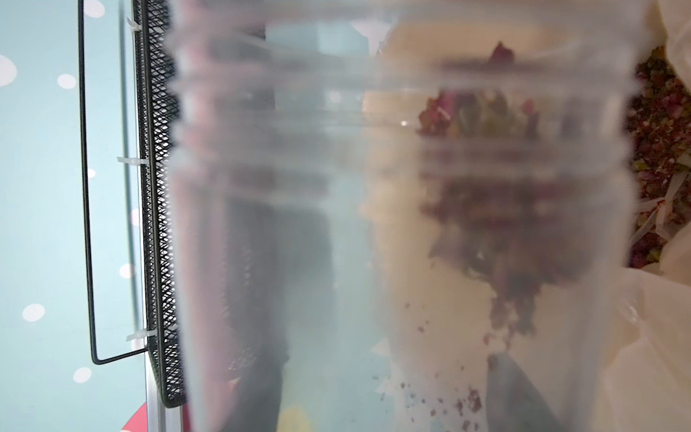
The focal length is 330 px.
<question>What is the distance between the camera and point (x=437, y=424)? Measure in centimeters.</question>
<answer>7.6cm</answer>
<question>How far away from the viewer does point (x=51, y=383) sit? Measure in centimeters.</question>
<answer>37.4cm</answer>
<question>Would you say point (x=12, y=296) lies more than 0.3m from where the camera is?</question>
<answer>yes</answer>
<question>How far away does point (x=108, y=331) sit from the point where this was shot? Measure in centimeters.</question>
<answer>39.0cm</answer>
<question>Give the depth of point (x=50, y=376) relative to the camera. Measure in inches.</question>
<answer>14.7in</answer>
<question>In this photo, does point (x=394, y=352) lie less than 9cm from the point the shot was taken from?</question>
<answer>no</answer>
